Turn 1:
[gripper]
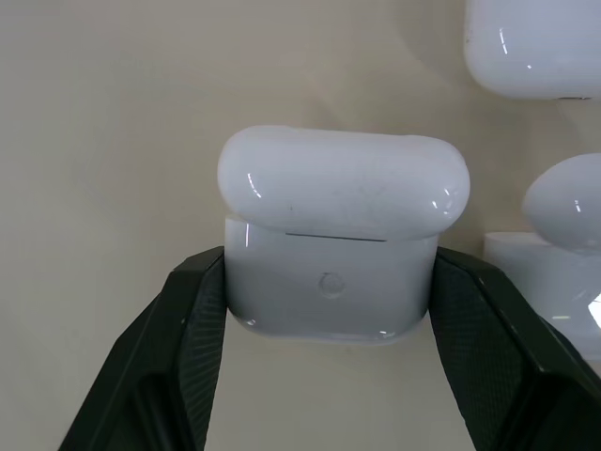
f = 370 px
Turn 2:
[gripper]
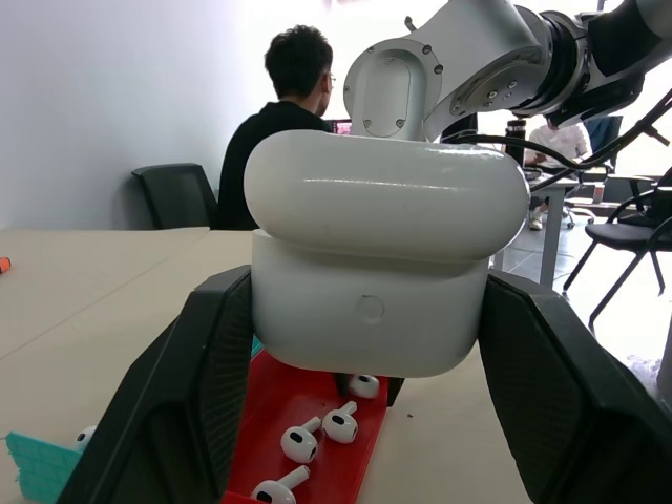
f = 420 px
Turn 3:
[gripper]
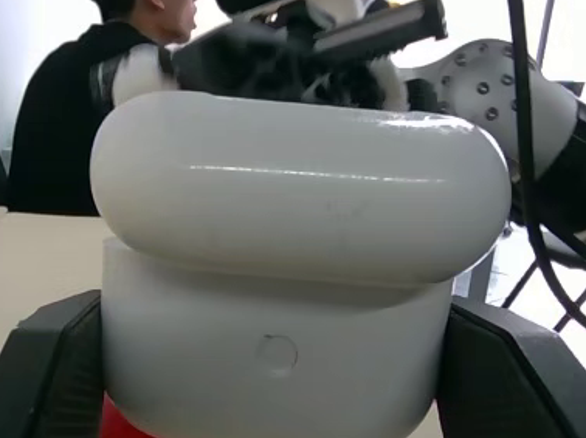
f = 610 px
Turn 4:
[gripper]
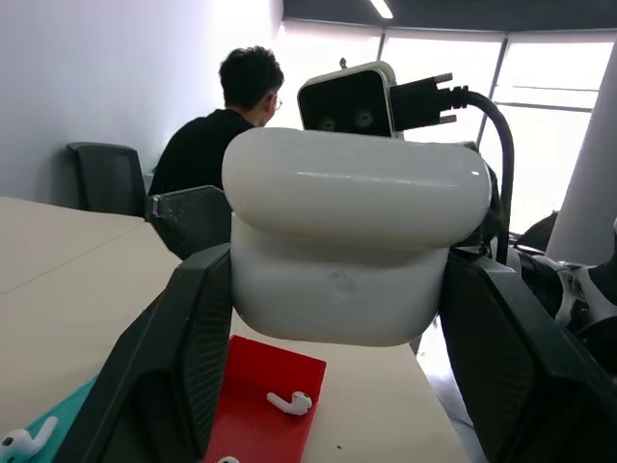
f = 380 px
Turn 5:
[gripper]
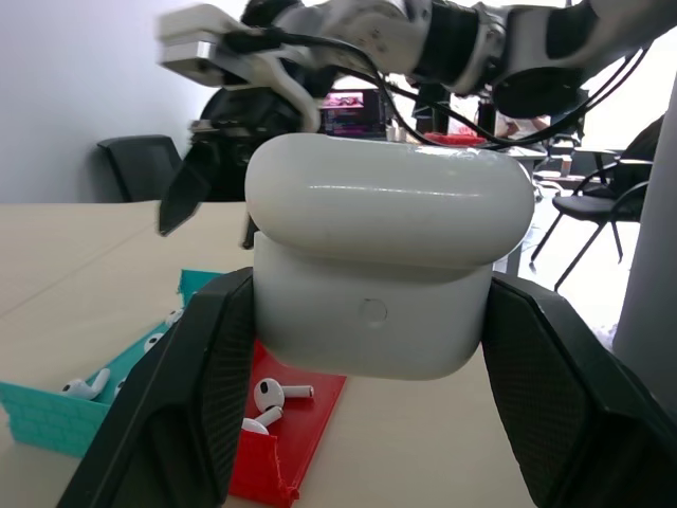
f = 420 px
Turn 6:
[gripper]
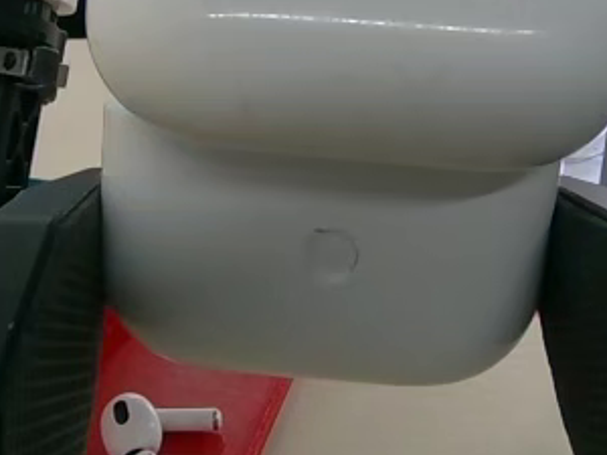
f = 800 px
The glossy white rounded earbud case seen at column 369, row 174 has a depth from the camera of 8.3 cm.
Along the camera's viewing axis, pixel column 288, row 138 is 7.6 cm out.
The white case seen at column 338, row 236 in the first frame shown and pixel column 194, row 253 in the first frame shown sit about 3.9 cm from each other.
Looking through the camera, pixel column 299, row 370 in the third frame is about 8.5 cm away.
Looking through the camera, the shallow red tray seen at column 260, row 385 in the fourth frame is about 28.9 cm away.
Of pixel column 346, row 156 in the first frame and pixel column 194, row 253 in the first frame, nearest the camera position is pixel column 346, row 156 in the first frame.
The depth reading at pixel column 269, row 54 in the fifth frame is 24.3 cm.
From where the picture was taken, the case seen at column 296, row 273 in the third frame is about 8.0 cm away.
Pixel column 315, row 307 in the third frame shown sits 8.4 cm from the camera.
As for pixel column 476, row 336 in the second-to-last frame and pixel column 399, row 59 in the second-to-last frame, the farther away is pixel column 399, row 59 in the second-to-last frame.
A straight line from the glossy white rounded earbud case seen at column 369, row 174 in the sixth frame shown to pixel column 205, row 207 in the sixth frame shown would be 1.7 cm long.
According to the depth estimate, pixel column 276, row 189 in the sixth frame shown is 8.3 cm from the camera.
